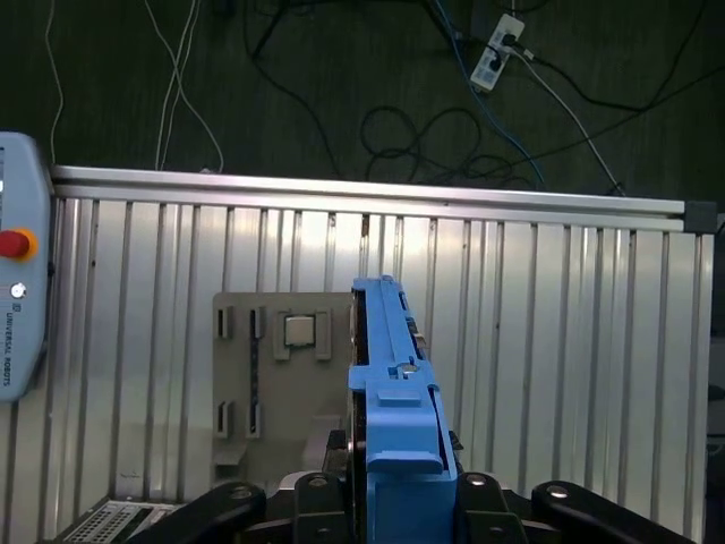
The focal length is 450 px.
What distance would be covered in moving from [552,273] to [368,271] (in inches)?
8.58

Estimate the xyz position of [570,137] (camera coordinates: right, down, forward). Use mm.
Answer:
(658, -436, 1394)

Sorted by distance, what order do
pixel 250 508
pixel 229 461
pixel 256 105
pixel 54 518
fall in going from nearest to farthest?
pixel 250 508, pixel 229 461, pixel 54 518, pixel 256 105

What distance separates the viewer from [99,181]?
0.530 metres

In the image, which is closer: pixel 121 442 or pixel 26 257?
pixel 26 257

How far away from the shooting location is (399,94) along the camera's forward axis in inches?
54.70

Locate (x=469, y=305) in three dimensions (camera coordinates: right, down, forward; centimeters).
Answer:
(13.0, 3.3, 53.2)

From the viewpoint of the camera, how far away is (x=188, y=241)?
52.8 cm

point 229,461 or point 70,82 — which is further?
point 70,82

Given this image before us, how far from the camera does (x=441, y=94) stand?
1.389 metres

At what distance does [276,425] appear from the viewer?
0.514 metres

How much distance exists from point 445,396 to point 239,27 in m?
1.347

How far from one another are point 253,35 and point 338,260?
1171 millimetres

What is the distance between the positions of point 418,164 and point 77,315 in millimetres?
1081

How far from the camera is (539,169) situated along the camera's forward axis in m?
1.389

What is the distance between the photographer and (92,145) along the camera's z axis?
4.554 feet

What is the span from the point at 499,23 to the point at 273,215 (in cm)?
122.3

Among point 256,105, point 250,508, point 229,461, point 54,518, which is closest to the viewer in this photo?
point 250,508

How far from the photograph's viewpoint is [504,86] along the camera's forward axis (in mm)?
1391

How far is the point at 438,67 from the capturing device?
1389 mm

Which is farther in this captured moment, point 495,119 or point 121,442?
point 495,119

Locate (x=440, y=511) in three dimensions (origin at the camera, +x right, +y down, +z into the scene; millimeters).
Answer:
(19, 57, 108)

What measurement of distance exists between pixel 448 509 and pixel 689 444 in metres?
0.581
